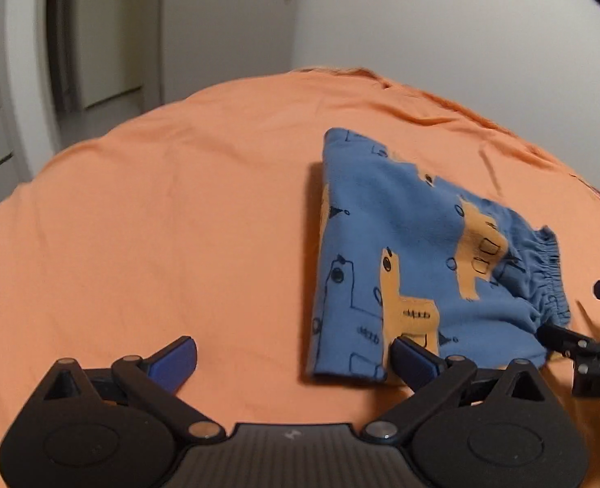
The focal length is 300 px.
<question>Is the surface at [144, 87] more remote from the camera than the blue pants at [412, 247]? Write 1 for yes and 0 for no.</question>
<answer>1</answer>
<question>quick q: the orange bed sheet at [147, 239] under 20 in from the cam? Write 1 for yes and 0 for no.</question>
<answer>1</answer>
<question>So which is further, the surface at [444, 448] or the surface at [119, 150]?</question>
<answer>surface at [119, 150]</answer>
<question>Depth check: which is nearer the camera, the surface at [395, 188] or the surface at [117, 45]?</question>
<answer>surface at [395, 188]</answer>
